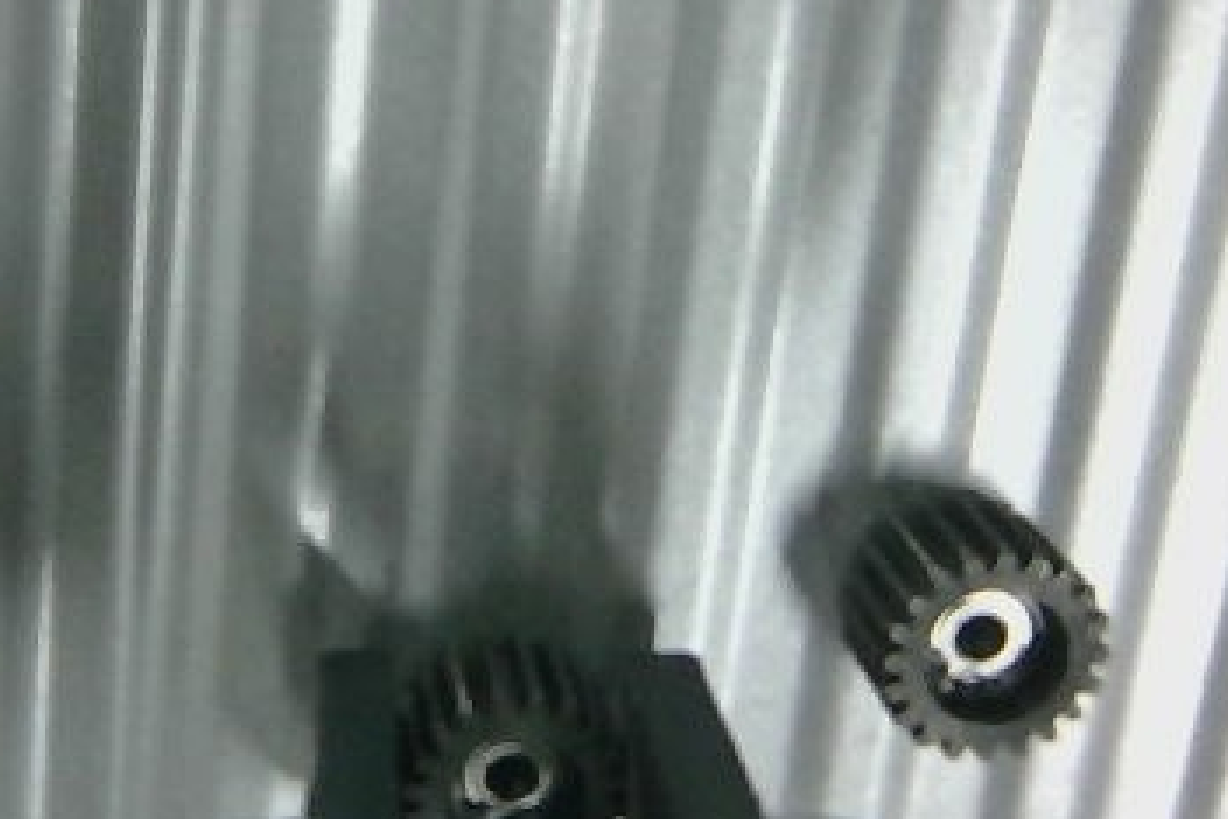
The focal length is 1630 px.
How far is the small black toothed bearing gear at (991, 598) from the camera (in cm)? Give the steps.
Physical size ≈ 2.1 cm
Edge pixels: (888, 701), (1049, 541)
Apparent size = √((1049 − 888)² + (701 − 541)²) = 227 px
Depth = focal length × physical size / apparent size = 1630 × 2.1 / 227 = 15.1 cm
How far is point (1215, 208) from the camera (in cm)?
15.0
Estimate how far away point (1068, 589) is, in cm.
14.6
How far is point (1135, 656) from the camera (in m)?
0.160
